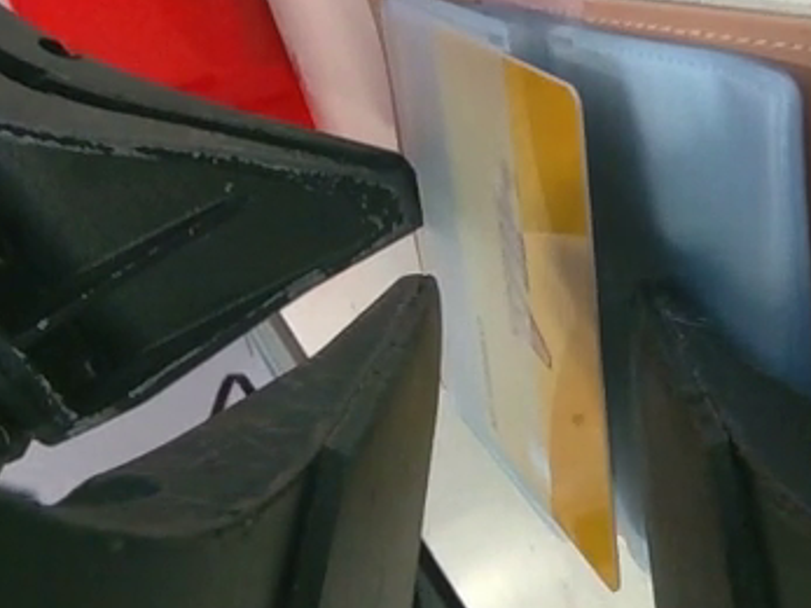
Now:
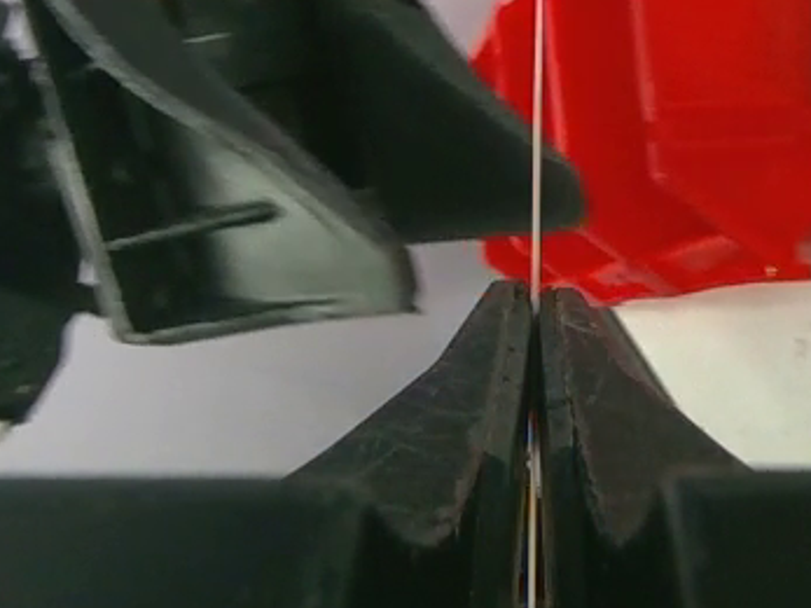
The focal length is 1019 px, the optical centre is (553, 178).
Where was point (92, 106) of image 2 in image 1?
moved
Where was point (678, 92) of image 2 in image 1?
hidden
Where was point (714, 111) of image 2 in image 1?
hidden
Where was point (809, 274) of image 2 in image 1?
hidden
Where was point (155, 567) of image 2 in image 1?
on the gripper
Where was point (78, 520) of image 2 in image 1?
on the gripper
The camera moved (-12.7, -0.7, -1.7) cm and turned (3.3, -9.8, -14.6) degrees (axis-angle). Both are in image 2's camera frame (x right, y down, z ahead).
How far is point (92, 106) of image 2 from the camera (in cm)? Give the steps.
In image 1: it moved, so can't triangulate
Depth by eye ~ 22.3 cm
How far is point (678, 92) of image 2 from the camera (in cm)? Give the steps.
In image 1: hidden, so can't triangulate
Depth by eye ~ 35.7 cm
